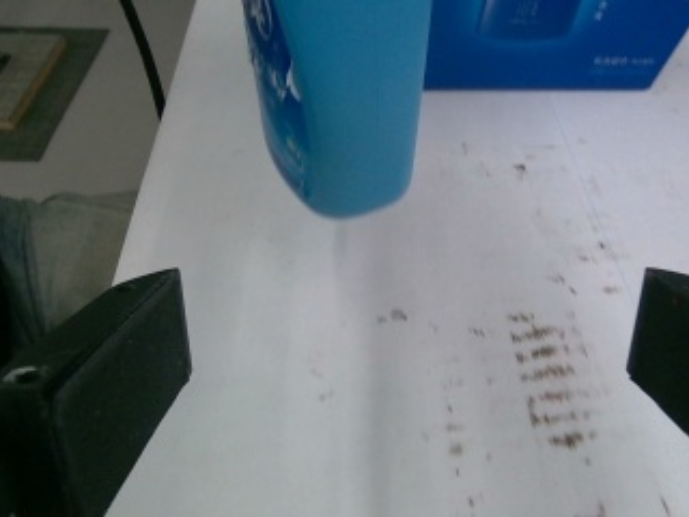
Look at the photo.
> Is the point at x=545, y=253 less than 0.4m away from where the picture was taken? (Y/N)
Y
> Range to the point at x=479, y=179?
The camera is 0.313m from the point at x=479, y=179.
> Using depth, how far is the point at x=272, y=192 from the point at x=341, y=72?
They're about 0.205m apart.
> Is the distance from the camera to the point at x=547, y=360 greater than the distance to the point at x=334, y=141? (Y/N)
Y
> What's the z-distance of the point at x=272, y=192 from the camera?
0.309m.
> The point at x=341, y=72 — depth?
Its depth is about 0.109m.
